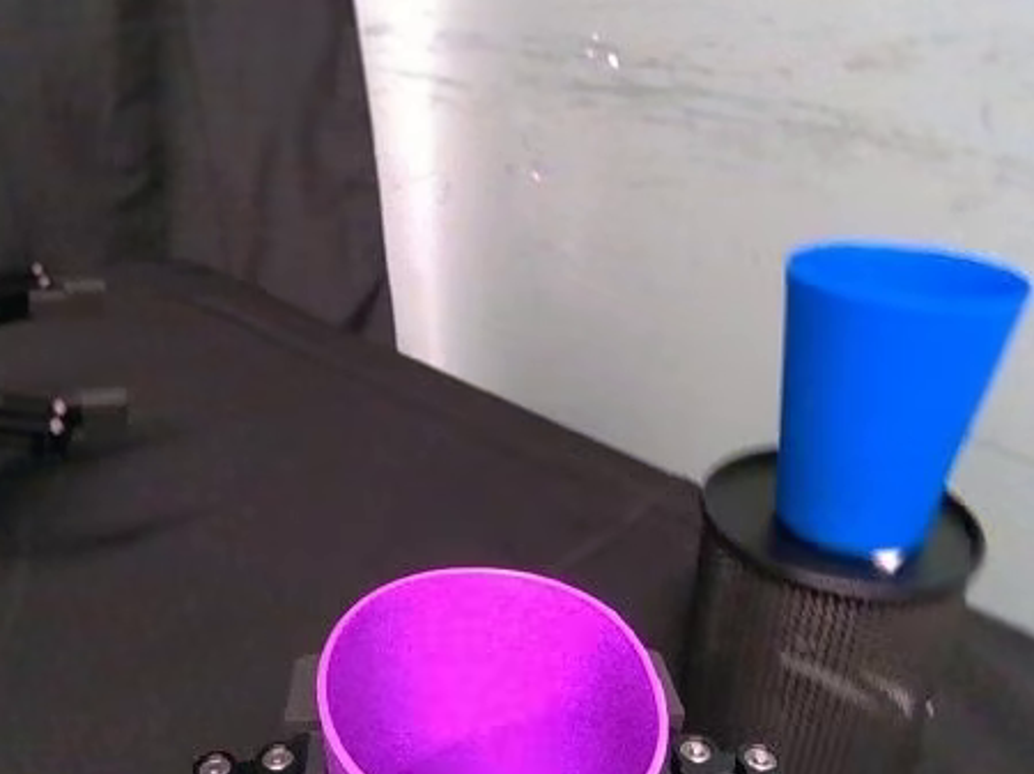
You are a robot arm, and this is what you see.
[INFO] the blue cup seen at (897, 327) z-depth: 0.231 meters
[INFO] length of the blue cup seen at (897, 327): 0.093 meters
